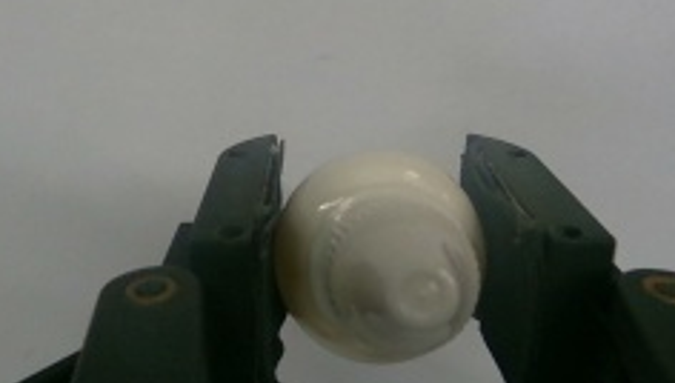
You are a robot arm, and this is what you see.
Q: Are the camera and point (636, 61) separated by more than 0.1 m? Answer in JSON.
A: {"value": true}
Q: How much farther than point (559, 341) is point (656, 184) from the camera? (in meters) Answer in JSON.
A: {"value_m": 0.110}
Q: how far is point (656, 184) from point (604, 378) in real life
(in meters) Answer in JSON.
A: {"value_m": 0.132}
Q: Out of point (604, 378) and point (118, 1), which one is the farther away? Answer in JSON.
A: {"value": "point (118, 1)"}
